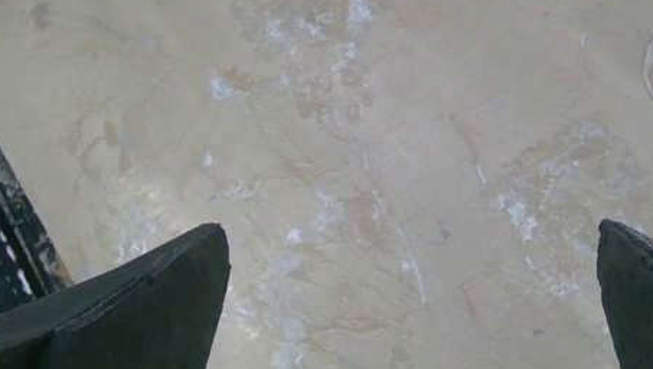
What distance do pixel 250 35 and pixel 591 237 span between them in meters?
0.245

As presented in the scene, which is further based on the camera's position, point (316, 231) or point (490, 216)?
point (316, 231)

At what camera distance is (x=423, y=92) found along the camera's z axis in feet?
1.196

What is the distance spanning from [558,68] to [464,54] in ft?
0.183

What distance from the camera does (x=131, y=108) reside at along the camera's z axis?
42.7 cm

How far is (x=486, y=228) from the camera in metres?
0.335

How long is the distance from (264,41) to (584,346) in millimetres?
263

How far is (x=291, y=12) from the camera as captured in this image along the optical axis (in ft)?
1.334

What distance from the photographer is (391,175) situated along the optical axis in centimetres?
35.9

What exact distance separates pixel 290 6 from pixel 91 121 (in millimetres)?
151

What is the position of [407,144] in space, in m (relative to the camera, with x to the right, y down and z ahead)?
(0.047, -0.023, 0.360)

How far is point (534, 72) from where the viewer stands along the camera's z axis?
34.6cm

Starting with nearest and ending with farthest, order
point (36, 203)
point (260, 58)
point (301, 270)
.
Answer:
point (301, 270) → point (260, 58) → point (36, 203)

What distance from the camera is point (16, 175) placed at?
0.443 meters

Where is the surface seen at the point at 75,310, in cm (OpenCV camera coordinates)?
(-3.5, 1.8, 9.6)

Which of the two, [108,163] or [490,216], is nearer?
[490,216]

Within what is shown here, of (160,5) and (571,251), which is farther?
(160,5)

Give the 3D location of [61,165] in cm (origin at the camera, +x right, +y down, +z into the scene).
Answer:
(-17.0, -1.4, 43.3)

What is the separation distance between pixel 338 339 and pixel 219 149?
13.7cm

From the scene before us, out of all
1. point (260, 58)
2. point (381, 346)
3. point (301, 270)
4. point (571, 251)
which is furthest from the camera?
point (260, 58)

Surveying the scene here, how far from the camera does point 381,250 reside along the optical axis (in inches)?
13.83

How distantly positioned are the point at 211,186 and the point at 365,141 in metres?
0.099

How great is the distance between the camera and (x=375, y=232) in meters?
0.355
